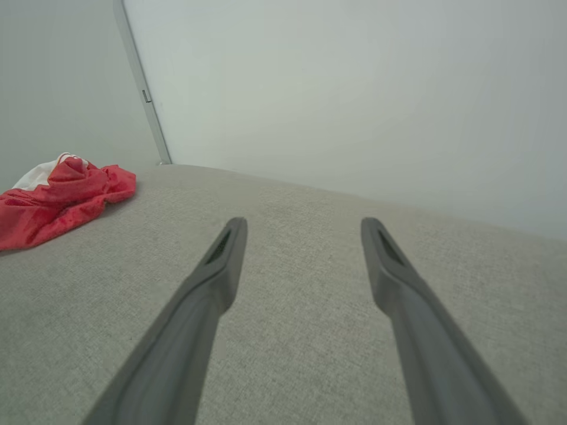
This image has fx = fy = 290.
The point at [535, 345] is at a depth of 170 millimeters.
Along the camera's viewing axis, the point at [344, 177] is 615 millimeters out.
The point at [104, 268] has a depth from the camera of 293 millimeters.
